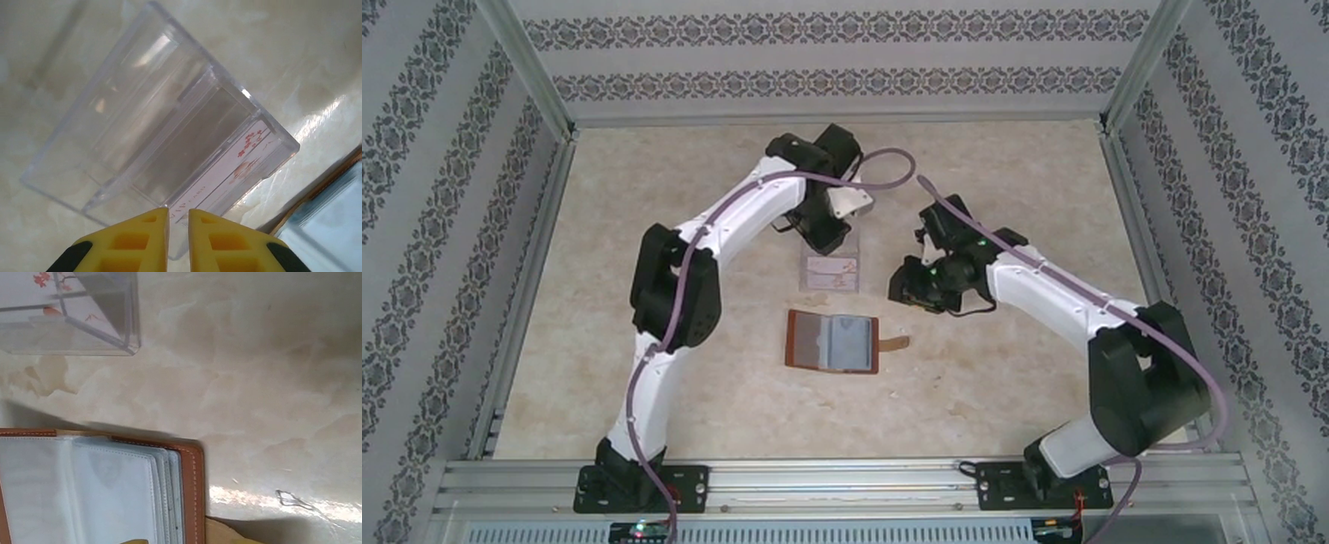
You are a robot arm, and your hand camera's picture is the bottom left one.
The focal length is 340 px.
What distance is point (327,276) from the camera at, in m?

0.131 m

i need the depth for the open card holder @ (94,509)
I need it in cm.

20.4 cm

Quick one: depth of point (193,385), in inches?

6.6 in

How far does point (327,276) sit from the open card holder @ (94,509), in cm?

17.4 cm

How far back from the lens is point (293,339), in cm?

14.1 cm

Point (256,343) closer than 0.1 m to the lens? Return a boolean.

False

